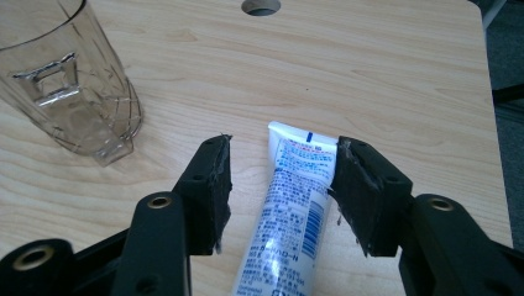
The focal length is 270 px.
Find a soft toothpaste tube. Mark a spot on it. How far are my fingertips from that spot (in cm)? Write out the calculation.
Where the fingertips would meet: at (282, 163), depth ≈ 11.2 cm
Soft toothpaste tube: at (277, 268), depth ≈ 12.9 cm
Ahead = object depth - fingertip depth = 12.9 - 11.2 = 1.7 cm
Right of the fingertips ≈ -0.1 cm
Down from the fingertips ≈ 5.1 cm
Total distance = √(ahead² + right² + down²) = √(1.7² + (-0.1)² + 5.1²) = 5.4 cm
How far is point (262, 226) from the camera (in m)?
0.145
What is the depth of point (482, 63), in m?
0.260
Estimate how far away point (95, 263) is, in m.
0.063
